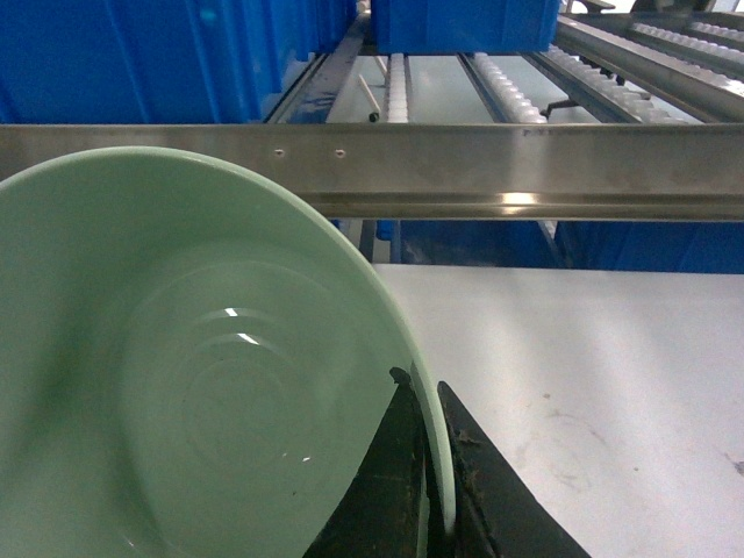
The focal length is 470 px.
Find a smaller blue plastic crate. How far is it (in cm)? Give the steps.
Location: (422, 26)
Edges: (373, 27), (555, 27)
Size in the image = 555 − 373 = 182 px
Real size ≈ 32.4 cm
Distance = focal length × real size / size in the image = 470 × 32.4 / 182 = 83.7 cm
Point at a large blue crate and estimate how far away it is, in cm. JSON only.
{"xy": [81, 61], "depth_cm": 39.7}
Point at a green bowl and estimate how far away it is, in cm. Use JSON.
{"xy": [202, 342], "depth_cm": 12.2}
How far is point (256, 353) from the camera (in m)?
0.121
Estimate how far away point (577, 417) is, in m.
0.413
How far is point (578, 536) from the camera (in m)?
0.341
